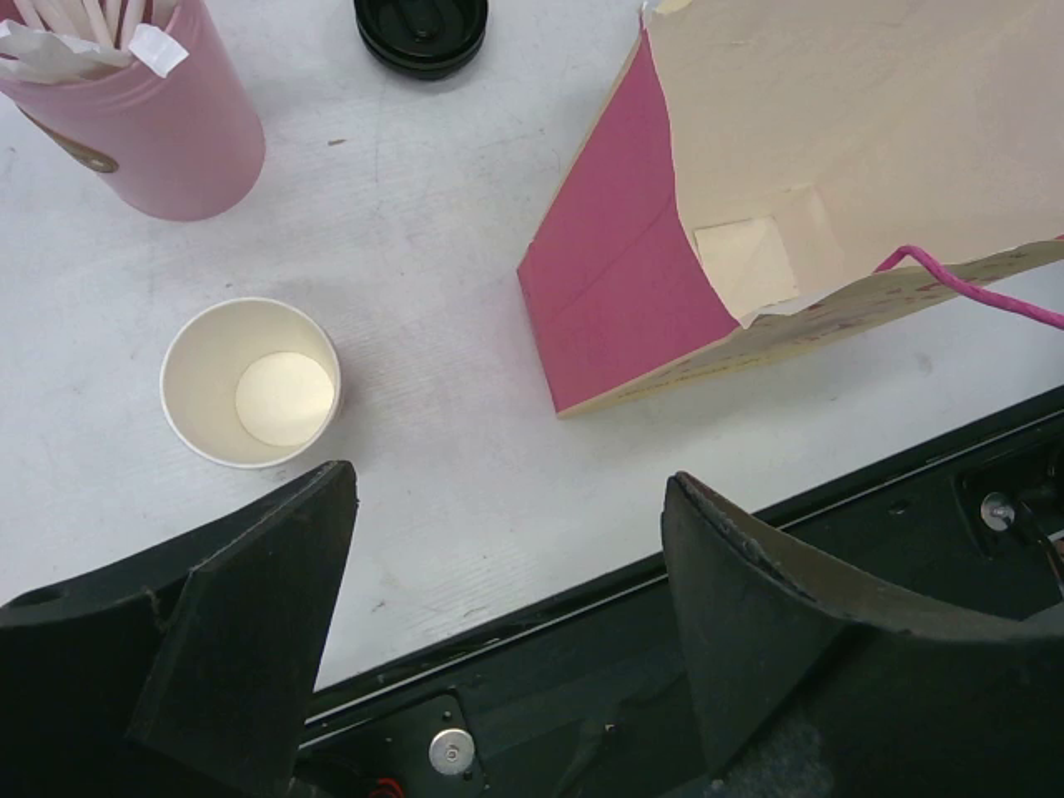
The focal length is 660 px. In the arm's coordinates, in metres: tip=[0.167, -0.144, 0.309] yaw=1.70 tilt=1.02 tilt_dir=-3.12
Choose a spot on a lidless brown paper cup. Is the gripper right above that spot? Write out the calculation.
Lidless brown paper cup: pixel (251, 383)
Spot straight below the gripper: (446, 485)
Gap right in the picture ~ -0.124 m
Gap up in the picture ~ 0.062 m
Picture right, in the arm's axes = (cos(yaw), sin(yaw)) = (cos(1.70), sin(1.70)) = (-0.129, 0.992)
Picture up, in the arm's axes = (-sin(yaw), cos(yaw)) = (-0.992, -0.129)
Move = gap right * picture right + gap up * picture up = -0.124 * (-0.129, 0.992) + 0.062 * (-0.992, -0.129) = (-0.046, -0.131) m
New position = tip + move = (0.167, -0.144) + (-0.046, -0.131) = (0.121, -0.275) m
Length of the move = sqrt((-0.046)**2 + (-0.131)**2) = 0.139 m
Lined up (within 0.02 m)? 0.139 >= 0.02, so no
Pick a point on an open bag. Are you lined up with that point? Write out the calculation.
Open bag: pixel (798, 200)
Spot straight below the gripper: (446, 485)
Gap right in the picture ~ 0.244 m
Gap up in the picture ~ 0.206 m
Picture right, in the arm's axes = (cos(yaw), sin(yaw)) = (cos(1.70), sin(1.70)) = (-0.129, 0.992)
Picture up, in the arm's axes = (-sin(yaw), cos(yaw)) = (-0.992, -0.129)
Move = gap right * picture right + gap up * picture up = 0.244 * (-0.129, 0.992) + 0.206 * (-0.992, -0.129) = (-0.236, 0.215) m
New position = tip + move = (0.167, -0.144) + (-0.236, 0.215) = (-0.069, 0.071) m
Length of the move = sqrt((-0.236)**2 + 0.215**2) = 0.319 m
Lined up (within 0.02 m)? 0.319 >= 0.02, so no
